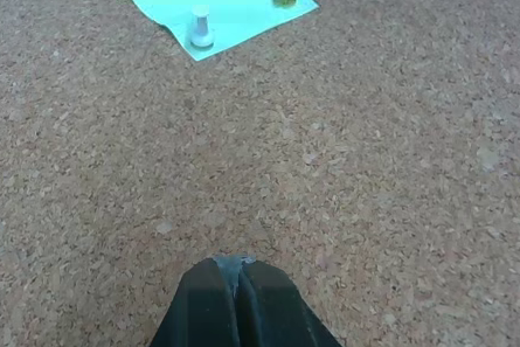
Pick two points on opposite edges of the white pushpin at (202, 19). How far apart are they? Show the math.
Physical span ≈ 1.3 cm
Opposite edges: (202, 5), (202, 47)
Span in pixels = 47 - 5 = 42 px
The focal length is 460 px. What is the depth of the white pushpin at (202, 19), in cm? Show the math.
Depth = focal length * physical span / span in pixels = 460 * 1.3 / 42 = 14.2 cm
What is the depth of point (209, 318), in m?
0.076
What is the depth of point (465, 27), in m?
0.148
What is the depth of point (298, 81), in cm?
13.8
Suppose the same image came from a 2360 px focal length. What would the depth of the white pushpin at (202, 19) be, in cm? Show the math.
Depth = focal length * physical span / span in pixels = 2360 * 1.3 / 42 = 73.0 cm
